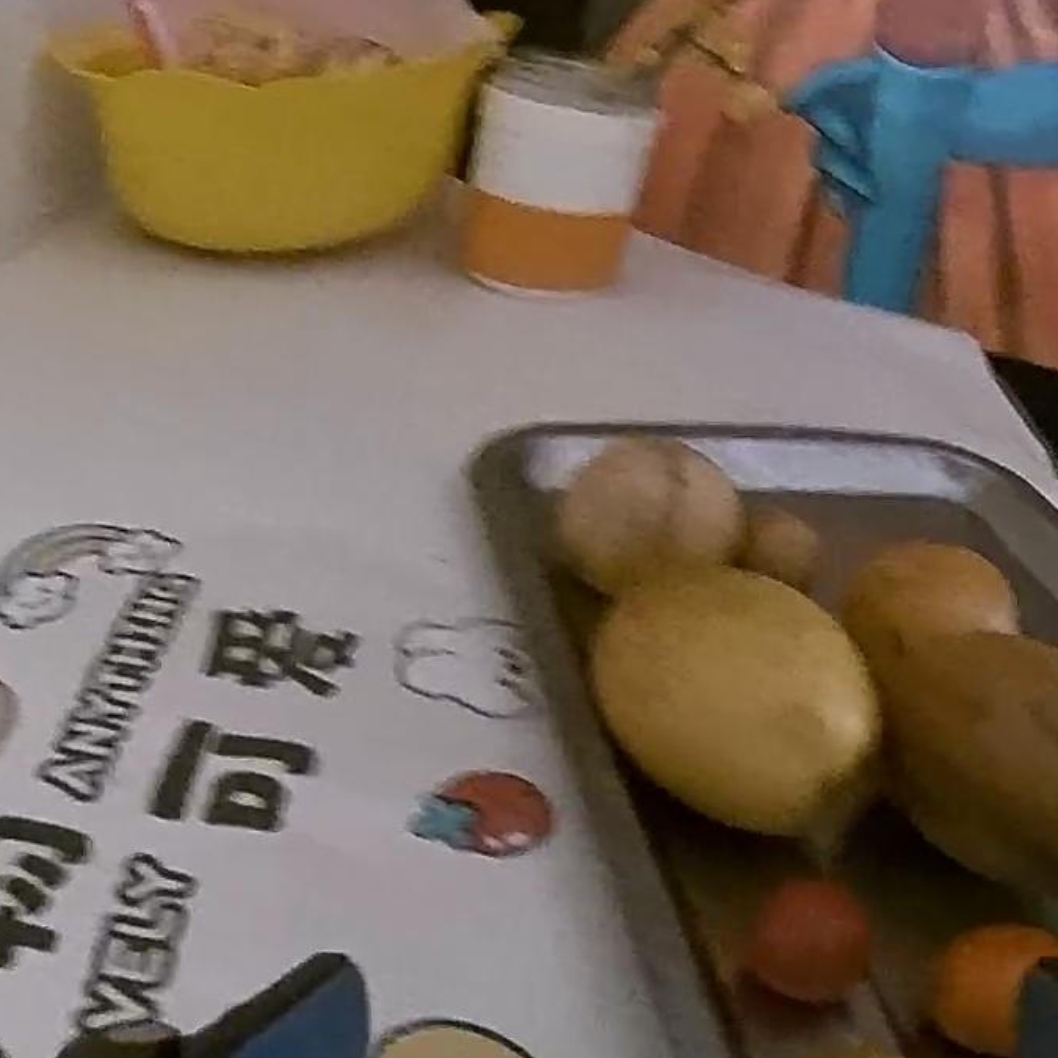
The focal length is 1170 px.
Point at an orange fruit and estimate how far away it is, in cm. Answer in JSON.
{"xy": [981, 971], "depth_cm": 20.9}
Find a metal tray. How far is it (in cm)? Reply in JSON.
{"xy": [685, 878], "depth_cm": 23.9}
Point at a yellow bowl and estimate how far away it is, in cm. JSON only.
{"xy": [215, 163], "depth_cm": 40.8}
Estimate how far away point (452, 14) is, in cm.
46.7
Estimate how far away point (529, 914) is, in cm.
22.3
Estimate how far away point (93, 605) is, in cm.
26.3
